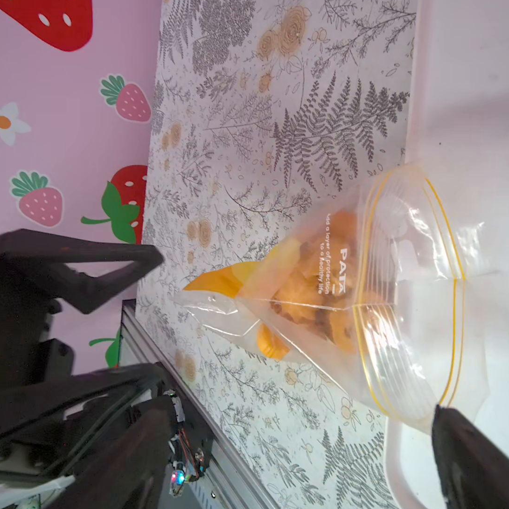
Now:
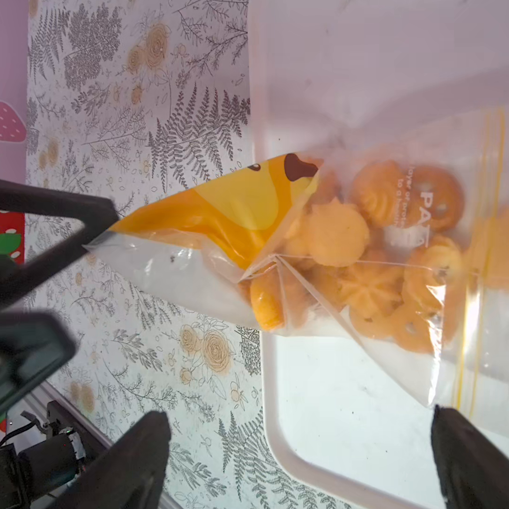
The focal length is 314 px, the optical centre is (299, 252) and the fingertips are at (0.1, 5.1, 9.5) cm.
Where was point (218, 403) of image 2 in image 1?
[325, 414]
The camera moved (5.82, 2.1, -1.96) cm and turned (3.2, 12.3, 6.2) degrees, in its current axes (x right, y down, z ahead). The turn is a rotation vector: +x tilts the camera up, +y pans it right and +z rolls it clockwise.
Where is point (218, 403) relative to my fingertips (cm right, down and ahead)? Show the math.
Match in image 1: (325, 414)
Lens distortion: small
With the camera's turn undone = (325, 414) rotated by (-3.2, -12.3, -6.2) degrees = (276, 437)
Shift in x = 276 − 218 = 58 px
Pixels from centre = 276 − 299 = -23 px
Depth = (focal length × move right − pixels from centre × move ahead) / shift = (314 × 5.82 − (-23) × (-1.96)) / 58 = (1827.48 − 45.08) / 58 = 1782.4 / 58 = 30.7 cm
Right of the camera ≈ -7.9 cm
Down from the camera ≈ 13.8 cm
From the fingertips = (right, down, depth) − fingertips = (-7.9, 13.8, 30.7) − (0.1, 5.1, 9.5) = (-8.0, 8.7, 21.2) cm
Between the fingers? no
